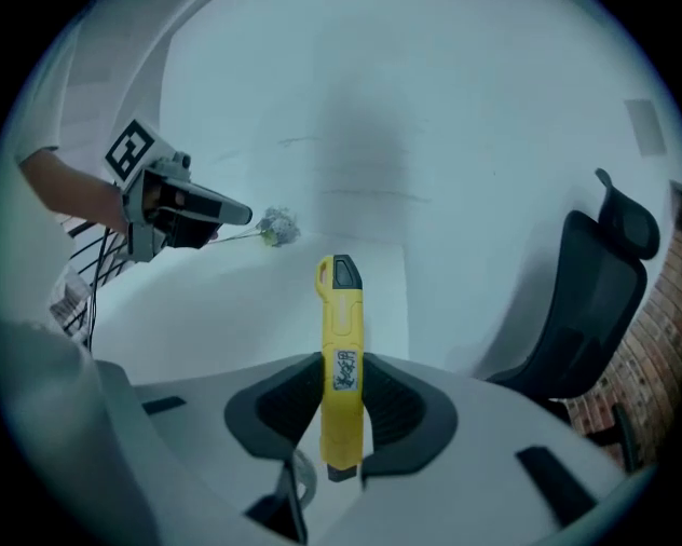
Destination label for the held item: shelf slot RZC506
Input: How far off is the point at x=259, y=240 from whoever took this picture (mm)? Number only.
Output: 479
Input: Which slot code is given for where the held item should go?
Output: RZC506
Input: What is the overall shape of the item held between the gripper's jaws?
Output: Long, narrow and straight
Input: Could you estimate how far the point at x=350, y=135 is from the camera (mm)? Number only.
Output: 365
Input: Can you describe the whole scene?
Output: A gripper with dark jaws holds a yellow tool above a pale surface. On the left, a person's hand holds another device with a black and white square marker, near a flower-like stem. A black office chair stands on the right, by a brick-patterned area.
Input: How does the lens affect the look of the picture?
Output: It is a wide fisheye view, with curved distortion and dark corners.
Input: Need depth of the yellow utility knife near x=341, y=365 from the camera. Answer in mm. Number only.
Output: 101
